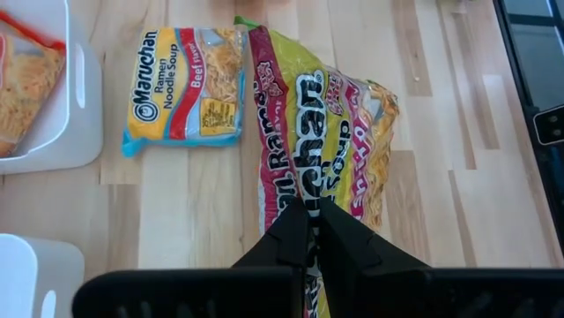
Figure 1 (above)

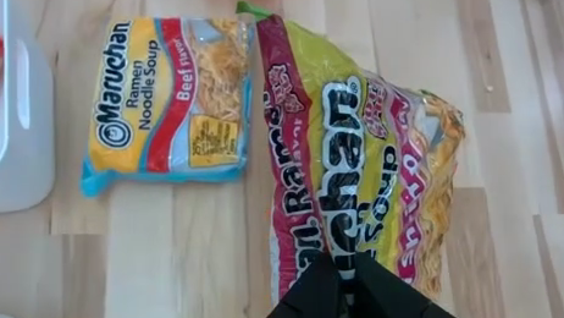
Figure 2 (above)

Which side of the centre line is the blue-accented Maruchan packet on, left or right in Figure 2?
left
